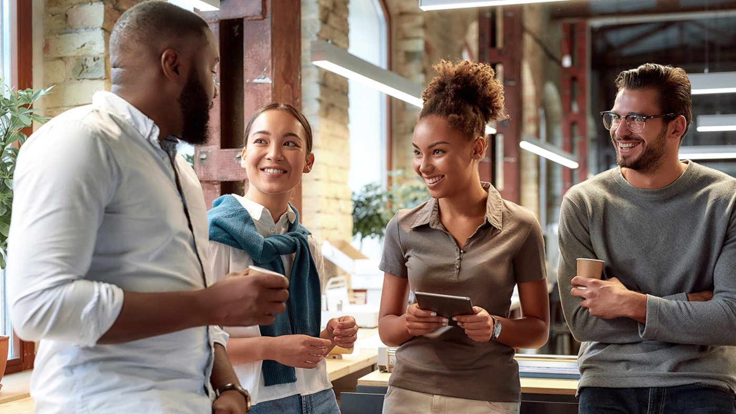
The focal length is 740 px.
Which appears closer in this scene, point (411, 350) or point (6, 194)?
point (411, 350)

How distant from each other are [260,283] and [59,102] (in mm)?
3046

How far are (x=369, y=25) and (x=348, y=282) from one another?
11.1ft

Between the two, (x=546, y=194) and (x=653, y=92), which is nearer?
(x=653, y=92)

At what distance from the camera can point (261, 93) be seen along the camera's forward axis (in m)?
2.88

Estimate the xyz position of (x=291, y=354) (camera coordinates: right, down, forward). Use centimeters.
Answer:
(-18, 36, 179)

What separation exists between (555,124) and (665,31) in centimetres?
525

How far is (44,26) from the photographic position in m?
3.86

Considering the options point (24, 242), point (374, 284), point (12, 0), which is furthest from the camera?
point (374, 284)

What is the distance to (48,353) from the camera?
1.23 m

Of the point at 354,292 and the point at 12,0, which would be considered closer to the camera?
the point at 12,0

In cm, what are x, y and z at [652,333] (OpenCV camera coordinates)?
(70, 31, 183)

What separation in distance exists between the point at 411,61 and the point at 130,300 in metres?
7.86

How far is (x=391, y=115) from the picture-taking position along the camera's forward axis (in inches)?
356

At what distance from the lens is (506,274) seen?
6.42 ft

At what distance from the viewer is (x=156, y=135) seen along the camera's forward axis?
133cm

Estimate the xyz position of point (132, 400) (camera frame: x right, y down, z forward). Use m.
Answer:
(-0.38, 0.31, 1.20)

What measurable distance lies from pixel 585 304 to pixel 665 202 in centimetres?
37

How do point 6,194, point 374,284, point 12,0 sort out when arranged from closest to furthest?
point 6,194 → point 12,0 → point 374,284

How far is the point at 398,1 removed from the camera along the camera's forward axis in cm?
868

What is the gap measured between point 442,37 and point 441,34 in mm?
85

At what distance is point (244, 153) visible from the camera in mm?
2141

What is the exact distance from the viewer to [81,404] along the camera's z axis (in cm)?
119
